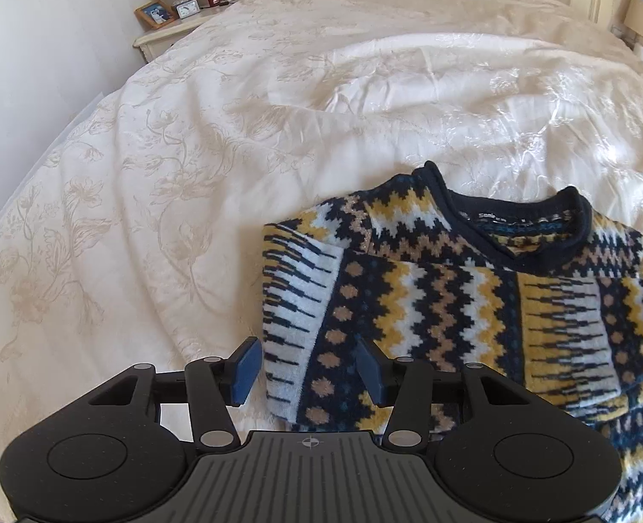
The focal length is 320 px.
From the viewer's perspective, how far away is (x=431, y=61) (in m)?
0.43

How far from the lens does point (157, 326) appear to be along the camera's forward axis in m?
0.23

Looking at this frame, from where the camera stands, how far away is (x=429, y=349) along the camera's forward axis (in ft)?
0.66

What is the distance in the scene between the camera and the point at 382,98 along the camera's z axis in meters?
0.36

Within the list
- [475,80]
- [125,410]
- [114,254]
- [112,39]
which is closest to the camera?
[125,410]

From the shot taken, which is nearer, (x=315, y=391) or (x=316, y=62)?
(x=315, y=391)

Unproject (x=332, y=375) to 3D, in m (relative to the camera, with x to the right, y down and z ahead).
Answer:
(0.007, 0.075, 0.200)

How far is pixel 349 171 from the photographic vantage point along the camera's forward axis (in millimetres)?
292

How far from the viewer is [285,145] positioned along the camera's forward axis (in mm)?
328

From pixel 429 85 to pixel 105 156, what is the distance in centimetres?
46.8

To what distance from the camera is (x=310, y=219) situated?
267 millimetres

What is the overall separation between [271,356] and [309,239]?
98mm

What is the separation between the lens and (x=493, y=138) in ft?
1.03

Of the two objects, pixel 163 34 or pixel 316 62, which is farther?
pixel 163 34

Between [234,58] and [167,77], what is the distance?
0.451 ft

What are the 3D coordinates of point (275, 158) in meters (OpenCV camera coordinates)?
(-0.044, -0.102, 0.301)

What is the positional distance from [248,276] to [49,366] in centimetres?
23.0
